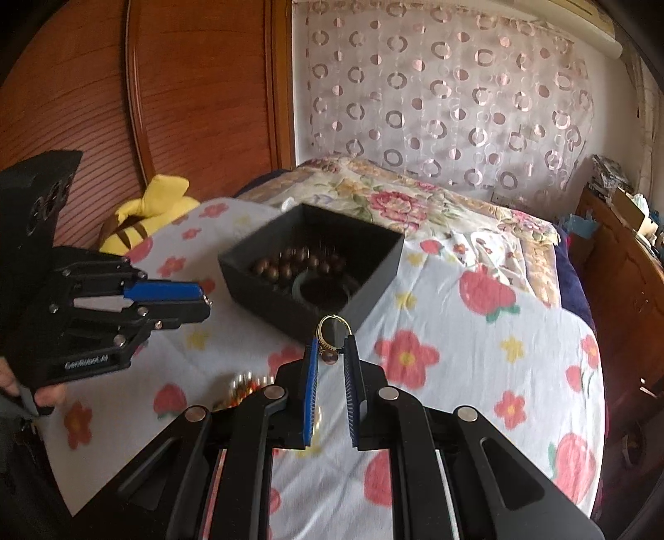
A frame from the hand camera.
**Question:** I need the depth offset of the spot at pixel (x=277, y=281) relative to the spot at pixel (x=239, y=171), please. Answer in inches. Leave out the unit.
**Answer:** -32.4

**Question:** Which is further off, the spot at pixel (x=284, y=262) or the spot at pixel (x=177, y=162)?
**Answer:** spot at pixel (x=177, y=162)

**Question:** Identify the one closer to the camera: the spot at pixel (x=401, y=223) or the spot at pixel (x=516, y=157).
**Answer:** spot at pixel (x=401, y=223)

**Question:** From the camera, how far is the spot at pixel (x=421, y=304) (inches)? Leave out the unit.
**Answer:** 9.7

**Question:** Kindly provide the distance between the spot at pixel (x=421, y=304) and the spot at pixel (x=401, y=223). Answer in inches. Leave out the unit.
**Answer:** 27.6

